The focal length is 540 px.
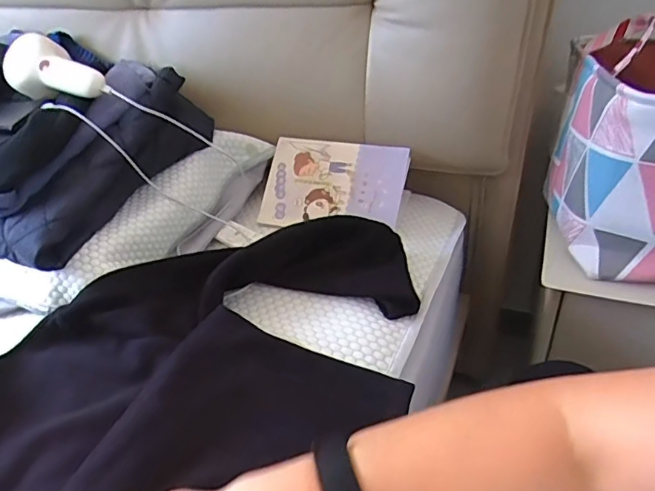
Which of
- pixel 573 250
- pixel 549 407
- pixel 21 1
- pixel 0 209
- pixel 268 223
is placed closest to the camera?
pixel 549 407

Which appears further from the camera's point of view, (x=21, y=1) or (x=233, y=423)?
(x=21, y=1)

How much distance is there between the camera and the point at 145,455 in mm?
458

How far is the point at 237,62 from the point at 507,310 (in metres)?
0.780

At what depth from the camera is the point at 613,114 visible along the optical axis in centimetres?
58.0

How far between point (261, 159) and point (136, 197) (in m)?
0.205

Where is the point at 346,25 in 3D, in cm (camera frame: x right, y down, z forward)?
(2.5, -29.6, 72.1)

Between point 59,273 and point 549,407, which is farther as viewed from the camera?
point 59,273

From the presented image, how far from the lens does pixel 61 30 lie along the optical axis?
2.916 ft

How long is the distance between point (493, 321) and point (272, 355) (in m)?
0.815

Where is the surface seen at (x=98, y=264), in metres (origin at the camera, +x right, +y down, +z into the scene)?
(-0.263, 0.022, 0.608)

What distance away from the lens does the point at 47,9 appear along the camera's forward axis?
895 mm

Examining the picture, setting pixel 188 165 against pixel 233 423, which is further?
pixel 188 165

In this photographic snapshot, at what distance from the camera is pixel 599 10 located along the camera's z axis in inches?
25.44

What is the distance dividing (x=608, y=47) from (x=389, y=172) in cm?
31.0

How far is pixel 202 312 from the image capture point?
23.21 inches

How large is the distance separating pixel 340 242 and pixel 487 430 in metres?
0.364

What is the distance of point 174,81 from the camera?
0.704 meters

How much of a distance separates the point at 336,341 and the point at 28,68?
1.729ft

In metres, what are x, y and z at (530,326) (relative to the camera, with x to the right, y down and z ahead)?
(0.458, 0.183, 1.220)

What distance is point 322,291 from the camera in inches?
25.29

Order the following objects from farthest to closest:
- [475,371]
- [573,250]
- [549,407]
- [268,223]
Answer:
1. [475,371]
2. [268,223]
3. [573,250]
4. [549,407]

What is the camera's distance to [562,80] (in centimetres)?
82.8
